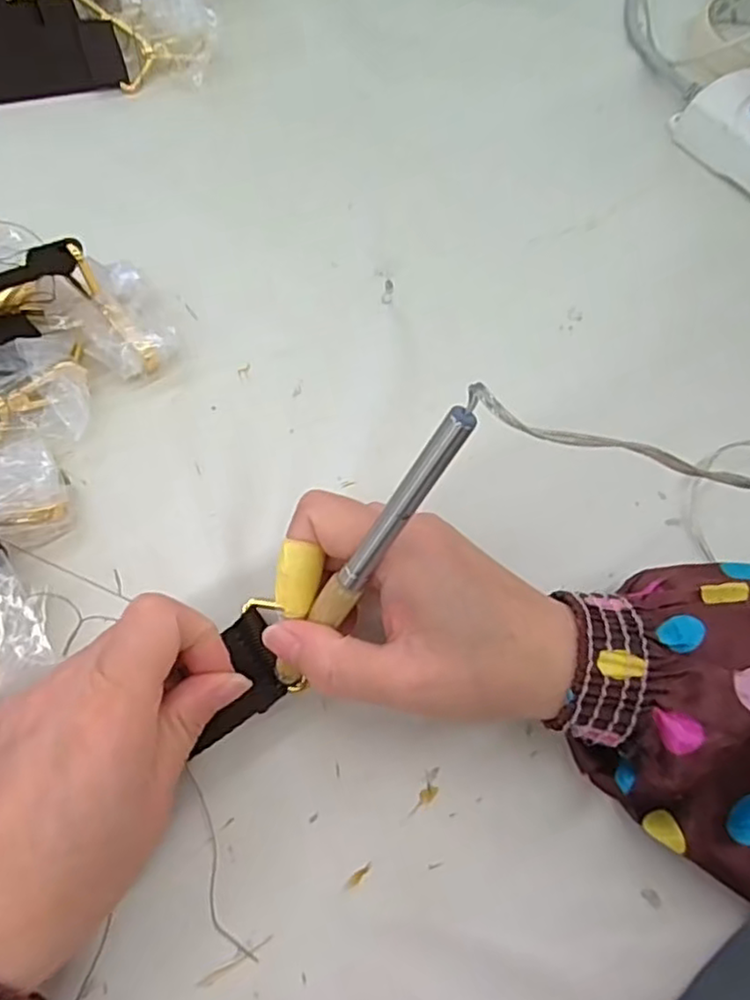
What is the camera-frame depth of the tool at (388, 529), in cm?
22.1
